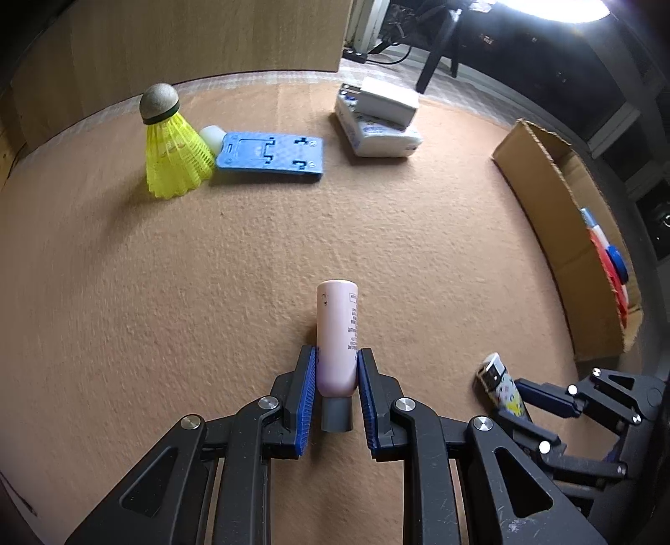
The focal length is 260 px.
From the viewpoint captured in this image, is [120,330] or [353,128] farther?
[353,128]

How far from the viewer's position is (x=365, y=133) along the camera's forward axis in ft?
0.636

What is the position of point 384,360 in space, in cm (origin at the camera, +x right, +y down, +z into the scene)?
(3.1, 5.0, 15.8)

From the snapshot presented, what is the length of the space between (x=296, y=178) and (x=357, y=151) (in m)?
0.061

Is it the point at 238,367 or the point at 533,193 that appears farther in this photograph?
the point at 533,193

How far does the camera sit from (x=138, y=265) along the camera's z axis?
0.167 meters

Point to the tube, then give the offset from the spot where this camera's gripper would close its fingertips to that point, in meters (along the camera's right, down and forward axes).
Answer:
(337, 336), offset (0.001, -0.010, -0.013)

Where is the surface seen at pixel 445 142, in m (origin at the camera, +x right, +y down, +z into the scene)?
(0.126, -0.159, 0.243)

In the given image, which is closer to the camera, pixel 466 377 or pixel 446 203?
pixel 466 377

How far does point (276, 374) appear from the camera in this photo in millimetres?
151

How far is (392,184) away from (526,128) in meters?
0.177

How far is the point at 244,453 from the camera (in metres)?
0.058

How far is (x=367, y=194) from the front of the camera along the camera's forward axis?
0.208m

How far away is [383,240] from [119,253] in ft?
0.749

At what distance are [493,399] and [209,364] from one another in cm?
19.3

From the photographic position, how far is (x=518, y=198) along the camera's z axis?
0.734ft

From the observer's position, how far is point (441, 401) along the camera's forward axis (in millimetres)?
148

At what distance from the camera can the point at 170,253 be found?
175mm
